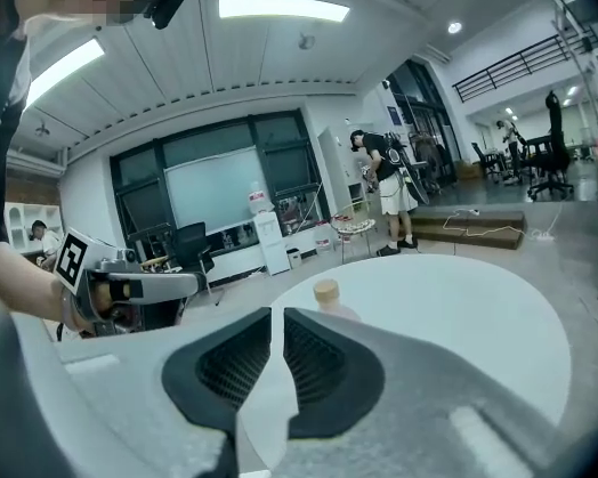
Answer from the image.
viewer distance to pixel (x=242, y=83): 1.94 m
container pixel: (x=326, y=293)
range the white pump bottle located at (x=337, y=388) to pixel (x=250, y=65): not in frame
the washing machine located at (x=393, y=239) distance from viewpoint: not in this picture
